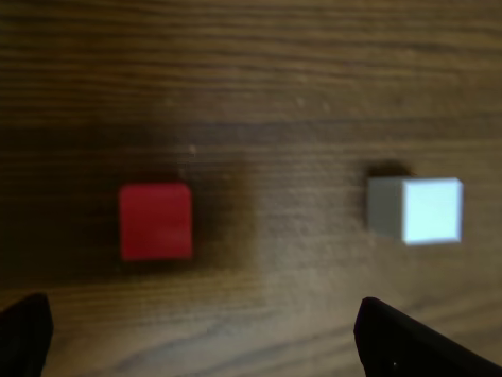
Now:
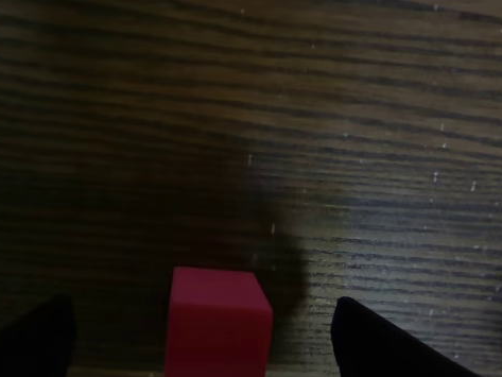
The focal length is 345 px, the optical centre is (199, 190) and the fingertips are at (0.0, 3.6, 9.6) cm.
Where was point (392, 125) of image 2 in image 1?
[266, 69]
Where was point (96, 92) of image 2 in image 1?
[52, 63]
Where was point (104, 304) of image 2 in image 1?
[77, 218]
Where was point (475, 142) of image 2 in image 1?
[323, 76]
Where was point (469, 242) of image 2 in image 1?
[330, 146]
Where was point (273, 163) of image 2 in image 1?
[187, 102]
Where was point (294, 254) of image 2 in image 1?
[211, 167]
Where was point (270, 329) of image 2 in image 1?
[191, 206]
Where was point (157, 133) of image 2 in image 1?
[100, 88]
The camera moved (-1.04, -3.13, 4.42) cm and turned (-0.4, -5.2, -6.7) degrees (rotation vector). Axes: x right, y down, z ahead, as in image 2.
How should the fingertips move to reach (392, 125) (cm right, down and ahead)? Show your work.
Match in image 1: (266, 69)
Lens distortion: small
Without the rotation = (266, 69) rotated by (0.4, 5.2, 6.7) degrees = (314, 74)
Disparity in x = 314 - 392 = -78 px
Pixels from centre = 314 - 199 = 115 px
Depth = (focal length · move right - pixels from centre · move ahead) / disparity = (345 · (-1.04) - 115 · 4.42) / (-78) = (-358.8 - 508.3) / (-78) = -867.1 / (-78) = 11.1 cm
Right of the camera = (x - centre x) · depth / focal length = (392 - 199) · 11.1 / 345 = 6.2 cm
Down from the camera = (y - centre y) · depth / focal length = (125 - 190) · 11.1 / 345 = -2.1 cm
Offset = (right, down, depth) - fingertips = (6.2, -2.1, 11.1) - (0.0, 3.6, 9.6) = (6.2, -5.7, 1.5) cm
Between the fingers? no
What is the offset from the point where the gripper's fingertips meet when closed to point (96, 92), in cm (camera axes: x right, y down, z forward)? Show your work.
Match in image 1: (52, 63)
Lens distortion: small
Without the rotation = (52, 63) rotated by (0.4, 5.2, 6.7) degrees = (103, 50)
Disparity in y = 50 - 92 = -42 px
Pixels from centre = 50 - 190 = -140 px
Depth = (focal length · move down - pixels from centre · move ahead) / disparity = (345 · (-3.13) - (-140) · 4.42) / (-42) = (-1079.85 - (-618.8)) / (-42) = -461.05 / (-42) = 11.0 cm
Right of the camera = (x - centre x) · depth / focal length = (96 - 199) · 11.0 / 345 = -3.3 cm
Down from the camera = (y - centre y) · depth / focal length = (92 - 190) · 11.0 / 345 = -3.1 cm
Offset = (right, down, depth) - fingertips = (-3.3, -3.1, 11.0) - (0.0, 3.6, 9.6) = (-3.3, -6.7, 1.4) cm
Between the fingers? no
